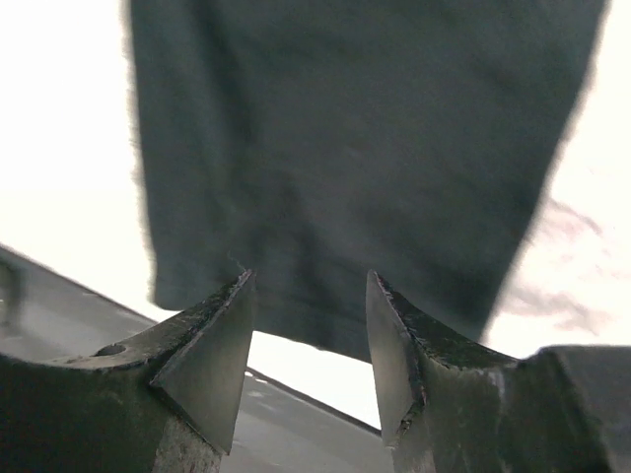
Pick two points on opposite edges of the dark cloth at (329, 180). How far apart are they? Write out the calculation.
Actual size ≈ 22.7 cm
Edges: (145, 180), (543, 180)
Size in the image = 543 − 145 = 398 px
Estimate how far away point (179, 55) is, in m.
0.216
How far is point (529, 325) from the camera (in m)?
0.193
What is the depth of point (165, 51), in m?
0.219
